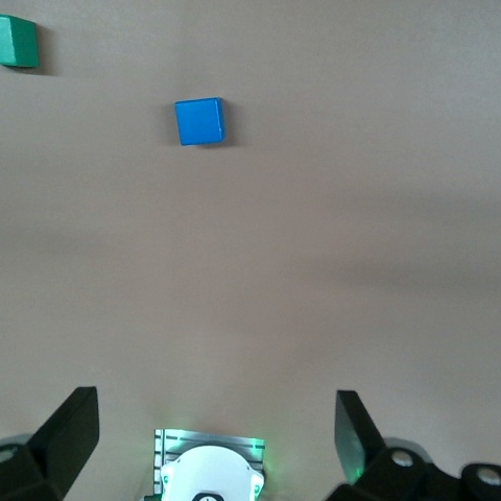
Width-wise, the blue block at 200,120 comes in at 6 centimetres.
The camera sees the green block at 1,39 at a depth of 44 centimetres.
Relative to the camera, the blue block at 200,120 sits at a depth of 47 centimetres.
